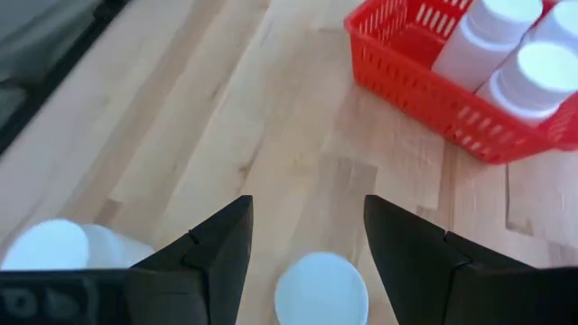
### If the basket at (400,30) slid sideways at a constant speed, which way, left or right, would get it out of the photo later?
Left.

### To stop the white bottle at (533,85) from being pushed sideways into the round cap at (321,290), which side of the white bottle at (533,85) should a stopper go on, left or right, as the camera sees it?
Left.

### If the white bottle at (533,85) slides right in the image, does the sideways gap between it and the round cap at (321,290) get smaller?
No.

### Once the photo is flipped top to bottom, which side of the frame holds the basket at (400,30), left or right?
Right.

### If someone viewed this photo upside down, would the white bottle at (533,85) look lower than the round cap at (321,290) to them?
Yes.

